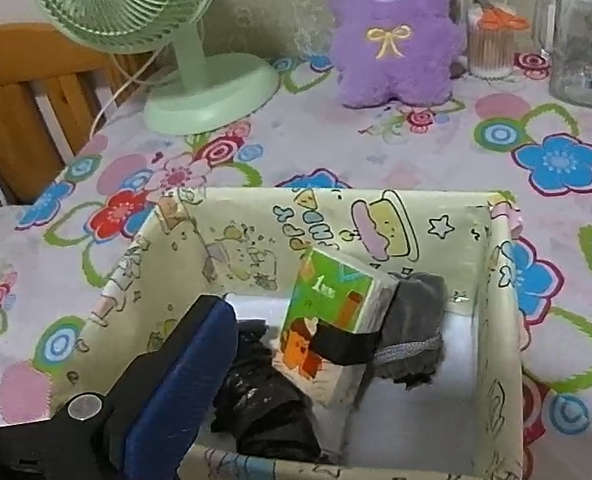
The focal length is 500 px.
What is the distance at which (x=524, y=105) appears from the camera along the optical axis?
1.489 feet

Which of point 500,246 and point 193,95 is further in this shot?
point 193,95

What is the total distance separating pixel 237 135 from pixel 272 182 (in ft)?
0.333

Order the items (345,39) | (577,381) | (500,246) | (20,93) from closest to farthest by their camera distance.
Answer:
1. (500,246)
2. (577,381)
3. (345,39)
4. (20,93)

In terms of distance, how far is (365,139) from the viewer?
0.467 meters

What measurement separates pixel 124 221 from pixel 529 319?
353 millimetres

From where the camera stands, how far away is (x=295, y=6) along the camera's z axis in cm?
58.9

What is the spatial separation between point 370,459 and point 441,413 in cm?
4.6

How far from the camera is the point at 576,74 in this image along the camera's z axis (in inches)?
16.03

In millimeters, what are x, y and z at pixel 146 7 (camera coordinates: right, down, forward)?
(-148, -202, 411)

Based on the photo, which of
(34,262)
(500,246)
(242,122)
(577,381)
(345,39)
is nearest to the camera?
(500,246)

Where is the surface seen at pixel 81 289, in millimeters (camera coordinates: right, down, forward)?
(-184, 46, 398)

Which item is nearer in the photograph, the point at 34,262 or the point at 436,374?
the point at 436,374

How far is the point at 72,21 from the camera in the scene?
43.0 centimetres

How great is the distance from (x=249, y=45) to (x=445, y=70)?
298mm

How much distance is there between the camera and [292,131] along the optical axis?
503 millimetres

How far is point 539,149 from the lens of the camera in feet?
1.314

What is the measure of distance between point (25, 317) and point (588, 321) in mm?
432

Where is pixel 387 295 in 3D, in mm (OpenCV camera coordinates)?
(44, 27, 240)

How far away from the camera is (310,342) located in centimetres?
25.1

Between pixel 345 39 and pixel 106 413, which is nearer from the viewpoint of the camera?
pixel 106 413

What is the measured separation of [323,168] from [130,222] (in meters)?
0.188

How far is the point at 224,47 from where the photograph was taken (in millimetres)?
660
